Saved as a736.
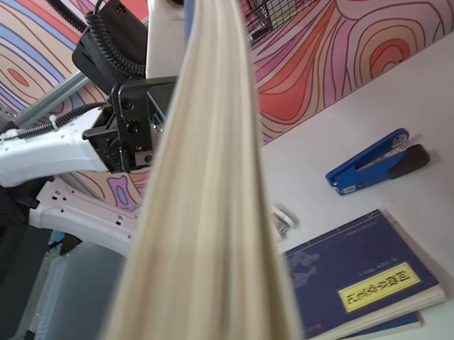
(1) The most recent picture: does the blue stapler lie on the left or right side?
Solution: Right.
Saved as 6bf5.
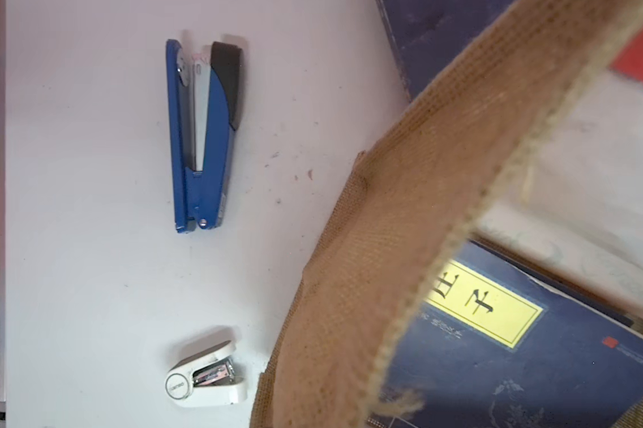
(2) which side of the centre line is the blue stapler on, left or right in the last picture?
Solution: Left.
